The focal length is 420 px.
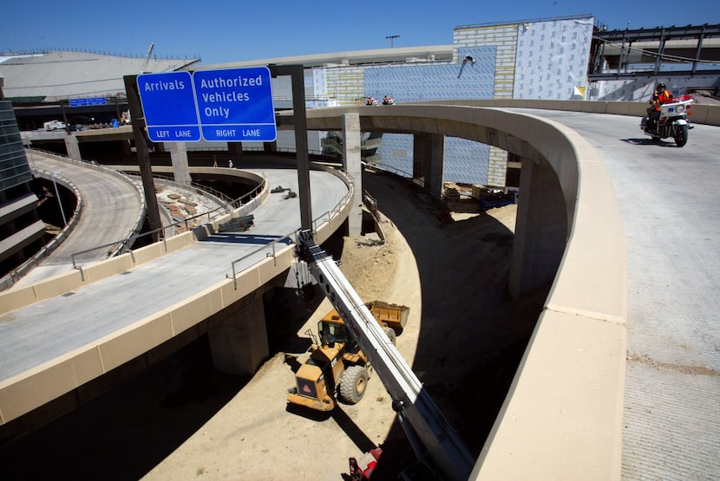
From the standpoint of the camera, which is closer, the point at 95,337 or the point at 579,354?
the point at 579,354

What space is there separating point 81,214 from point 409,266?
25.4 m

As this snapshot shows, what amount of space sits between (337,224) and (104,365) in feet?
49.9

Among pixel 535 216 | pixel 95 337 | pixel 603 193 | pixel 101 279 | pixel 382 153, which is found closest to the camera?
pixel 603 193

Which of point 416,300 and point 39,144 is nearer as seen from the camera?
point 416,300

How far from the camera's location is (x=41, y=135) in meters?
61.4

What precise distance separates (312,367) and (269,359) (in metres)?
4.89

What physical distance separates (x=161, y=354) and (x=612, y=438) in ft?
40.1

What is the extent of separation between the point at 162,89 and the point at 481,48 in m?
42.3

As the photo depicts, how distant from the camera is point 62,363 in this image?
9.15 m

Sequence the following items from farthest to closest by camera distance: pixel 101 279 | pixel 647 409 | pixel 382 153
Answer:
pixel 382 153 > pixel 101 279 > pixel 647 409

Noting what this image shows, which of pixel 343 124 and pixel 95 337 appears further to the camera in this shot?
pixel 343 124

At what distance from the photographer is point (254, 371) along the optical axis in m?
19.7

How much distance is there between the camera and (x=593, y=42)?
47781 millimetres

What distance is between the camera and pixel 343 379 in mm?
17125

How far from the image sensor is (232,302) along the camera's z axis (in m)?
14.2

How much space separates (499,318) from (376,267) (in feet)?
31.8

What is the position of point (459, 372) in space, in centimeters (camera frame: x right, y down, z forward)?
(455, 604, 1930)

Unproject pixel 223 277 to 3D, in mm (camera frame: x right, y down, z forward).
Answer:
(-4872, 1330, 15016)

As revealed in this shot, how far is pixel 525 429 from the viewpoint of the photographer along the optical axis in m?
2.71

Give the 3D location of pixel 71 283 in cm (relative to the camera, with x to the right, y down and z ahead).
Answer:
(-966, 145, 1410)

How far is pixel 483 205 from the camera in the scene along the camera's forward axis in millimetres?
40969

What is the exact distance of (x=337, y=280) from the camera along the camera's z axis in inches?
553
